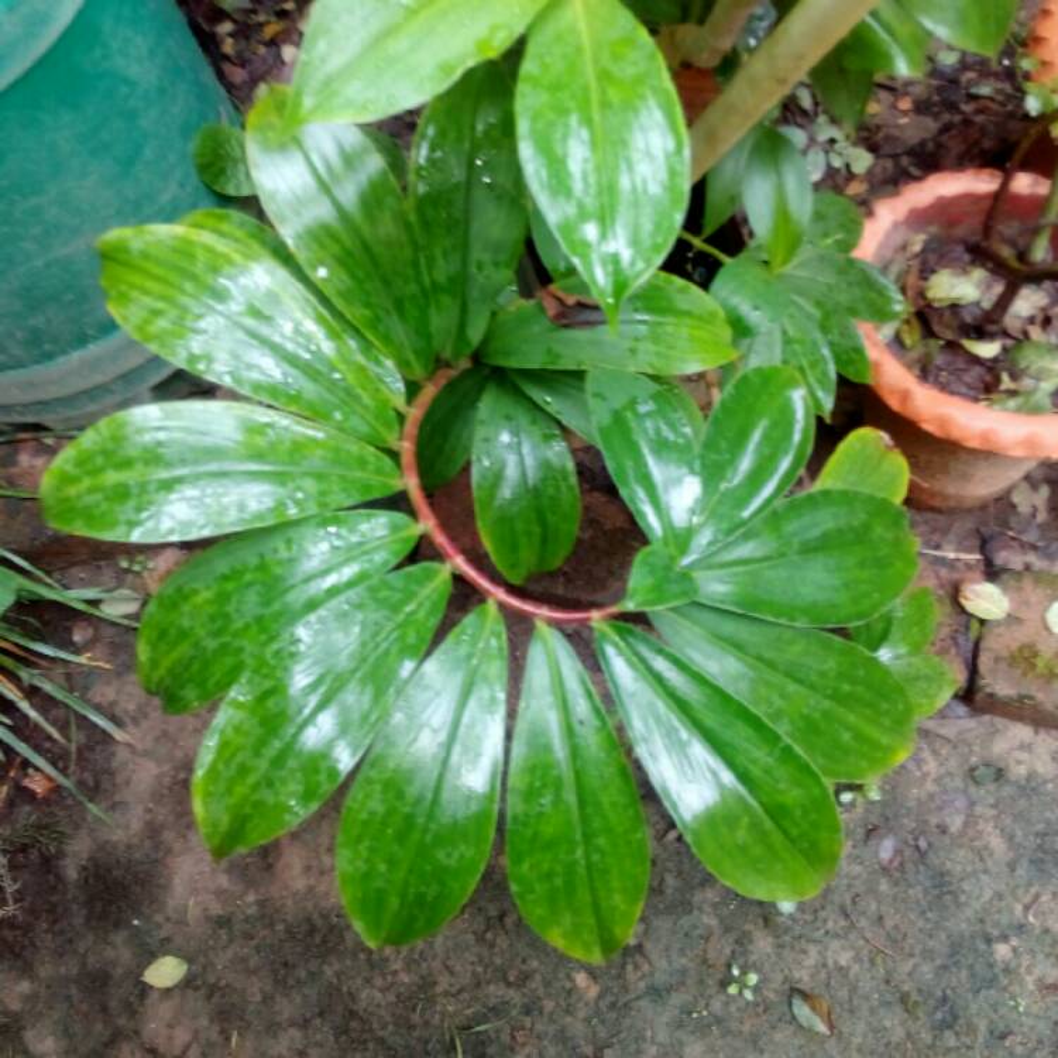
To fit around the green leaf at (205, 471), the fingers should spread 2.4 in.
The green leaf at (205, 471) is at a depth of 29.4 in.
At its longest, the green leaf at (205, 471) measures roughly 6.4 in.
